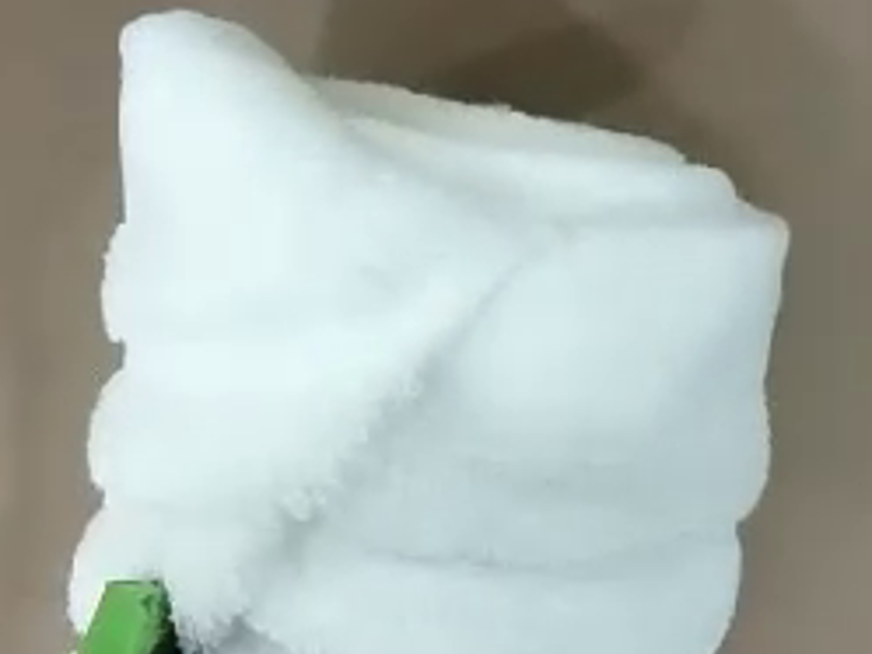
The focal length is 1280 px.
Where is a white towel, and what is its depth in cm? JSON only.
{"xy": [443, 487], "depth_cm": 11.9}
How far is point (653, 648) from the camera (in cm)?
13.1
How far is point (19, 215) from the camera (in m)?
0.193
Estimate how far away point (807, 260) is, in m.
0.188
